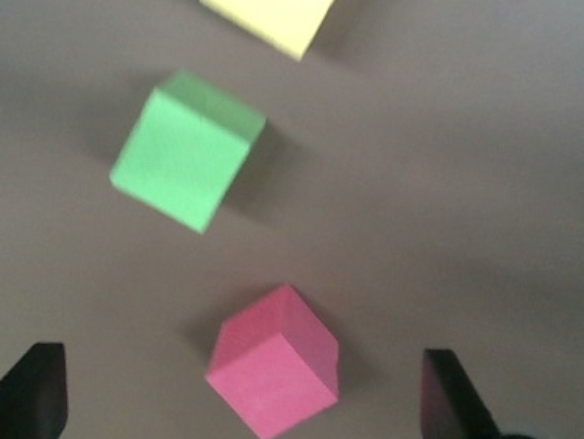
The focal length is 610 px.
Q1. In the image, should the green block seen at [186, 150] move up or down to reach the pink block seen at [272, 369]?
(1) down
(2) up
A1. (1) down

Q2. In this view, is the green block seen at [186, 150] located to the right of the fingertips?
(1) No
(2) Yes
A2. (1) No

